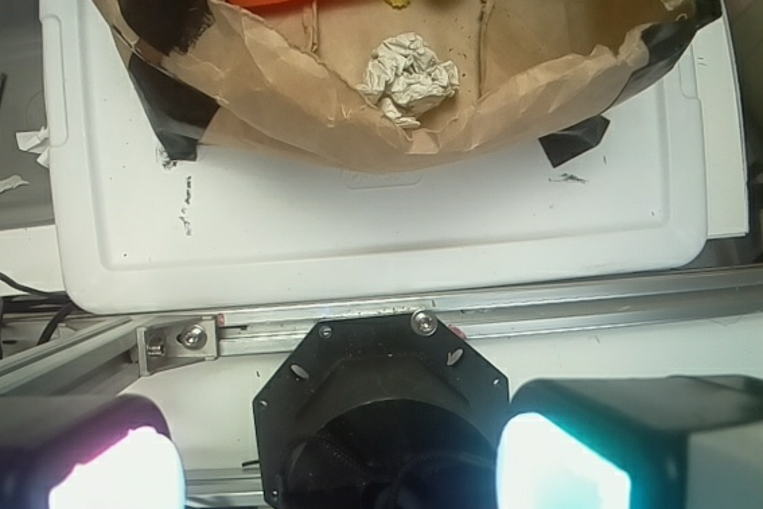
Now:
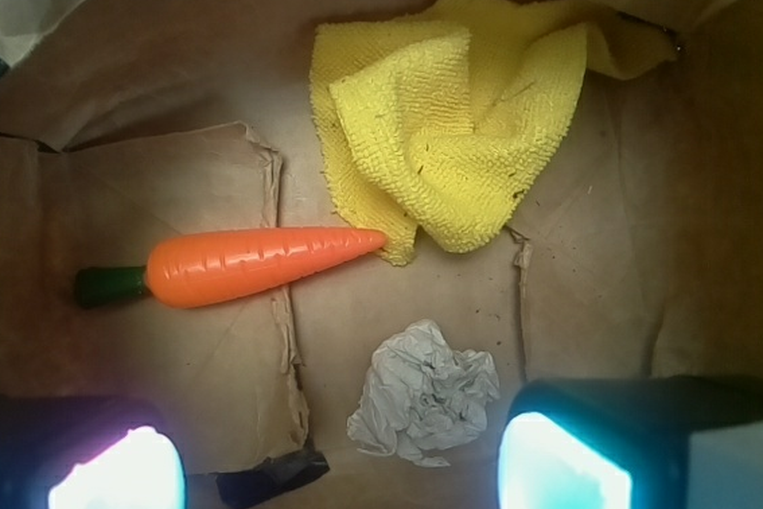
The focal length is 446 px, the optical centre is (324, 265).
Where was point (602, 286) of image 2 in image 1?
[541, 40]
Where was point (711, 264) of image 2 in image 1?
[615, 15]
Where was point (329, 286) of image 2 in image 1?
[345, 14]
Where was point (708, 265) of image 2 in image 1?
[614, 17]
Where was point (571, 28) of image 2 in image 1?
out of view
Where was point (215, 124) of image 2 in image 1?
out of view
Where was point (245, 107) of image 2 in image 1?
out of view
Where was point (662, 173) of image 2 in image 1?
out of view
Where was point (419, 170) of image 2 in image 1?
out of view
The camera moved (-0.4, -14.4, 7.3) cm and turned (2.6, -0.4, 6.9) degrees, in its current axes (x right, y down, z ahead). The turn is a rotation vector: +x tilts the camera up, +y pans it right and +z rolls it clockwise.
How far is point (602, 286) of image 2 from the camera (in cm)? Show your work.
Same point in image 1: (541, 40)
Lens distortion: too large to triangulate
Depth: about 18.4 cm
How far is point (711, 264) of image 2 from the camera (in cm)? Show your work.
Same point in image 1: (615, 15)
Lens distortion: too large to triangulate
Depth: about 15.9 cm
